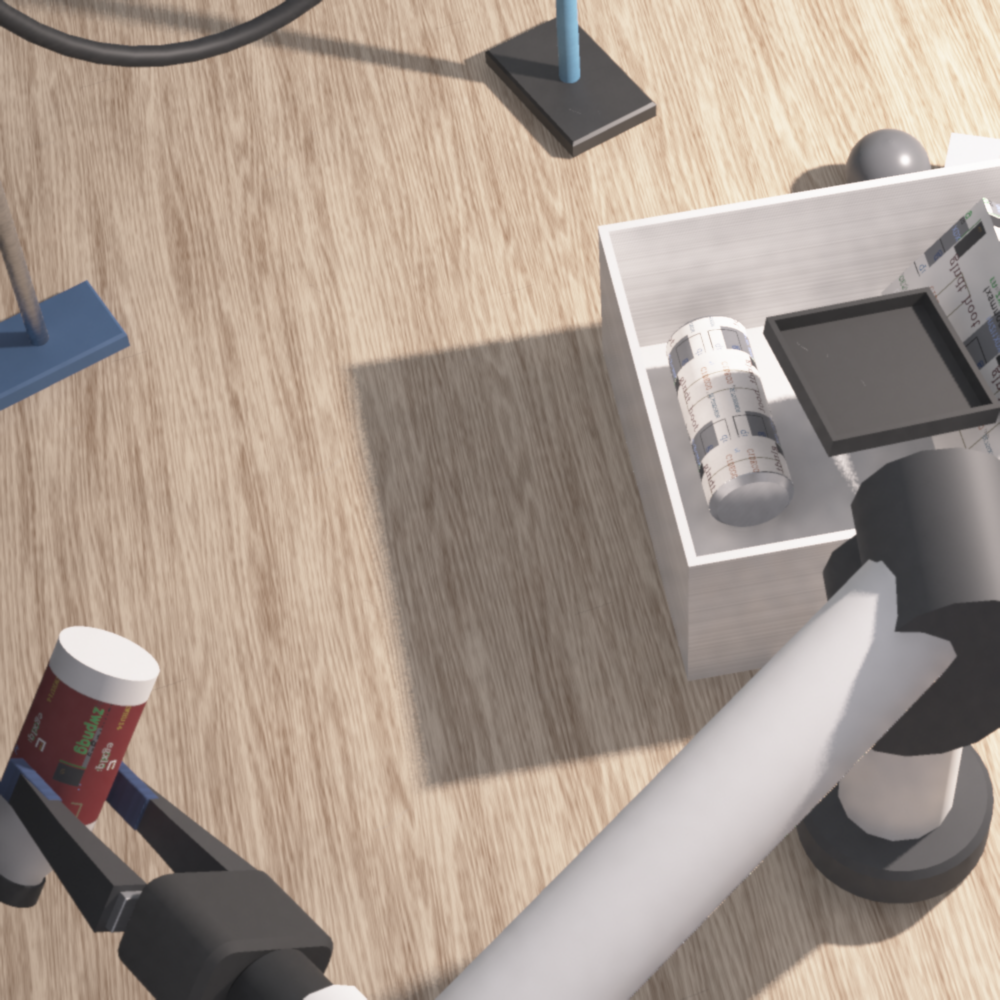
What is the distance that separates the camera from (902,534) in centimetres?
122.3

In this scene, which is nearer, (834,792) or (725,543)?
(834,792)

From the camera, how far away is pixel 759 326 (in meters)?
1.665

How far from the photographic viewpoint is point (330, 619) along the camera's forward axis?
155.2 centimetres

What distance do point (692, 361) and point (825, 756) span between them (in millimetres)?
448

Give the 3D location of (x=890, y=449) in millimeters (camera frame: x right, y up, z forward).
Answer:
(246, 32, 1601)

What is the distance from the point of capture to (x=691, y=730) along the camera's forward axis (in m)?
1.492

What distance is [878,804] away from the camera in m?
1.377

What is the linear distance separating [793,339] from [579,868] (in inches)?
18.43

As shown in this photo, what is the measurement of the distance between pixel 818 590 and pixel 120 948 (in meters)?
0.459

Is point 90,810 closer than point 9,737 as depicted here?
Yes

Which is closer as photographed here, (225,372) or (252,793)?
(252,793)

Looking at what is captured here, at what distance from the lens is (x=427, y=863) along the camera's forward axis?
4.757ft

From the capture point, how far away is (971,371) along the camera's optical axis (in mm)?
1518

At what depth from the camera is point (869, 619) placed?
1.209 meters

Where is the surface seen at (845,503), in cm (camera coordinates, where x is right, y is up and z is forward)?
(21.4, -0.2, 157.8)

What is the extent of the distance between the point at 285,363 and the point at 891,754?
1.754 feet
